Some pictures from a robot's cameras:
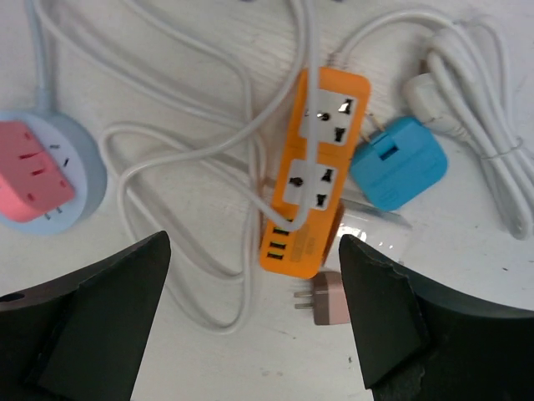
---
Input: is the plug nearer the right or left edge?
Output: right
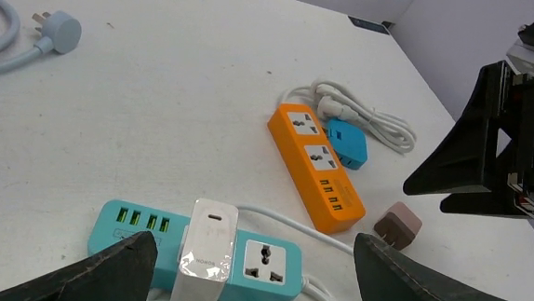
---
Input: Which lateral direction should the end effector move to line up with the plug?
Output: left
